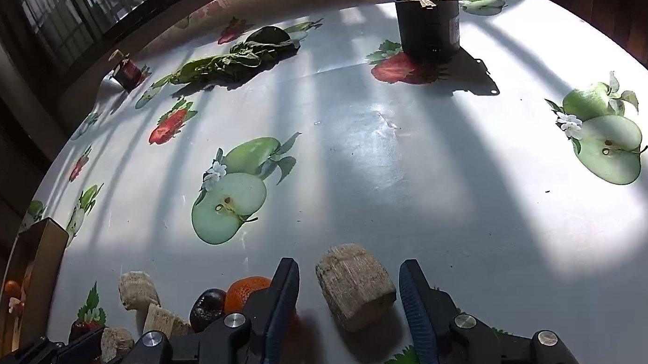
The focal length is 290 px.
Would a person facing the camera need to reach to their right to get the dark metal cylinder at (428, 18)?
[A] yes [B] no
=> B
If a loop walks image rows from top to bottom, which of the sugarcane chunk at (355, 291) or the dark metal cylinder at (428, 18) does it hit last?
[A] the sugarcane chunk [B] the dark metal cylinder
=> A
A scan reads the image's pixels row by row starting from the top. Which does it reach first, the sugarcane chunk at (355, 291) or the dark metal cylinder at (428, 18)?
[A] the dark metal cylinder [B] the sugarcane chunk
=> A
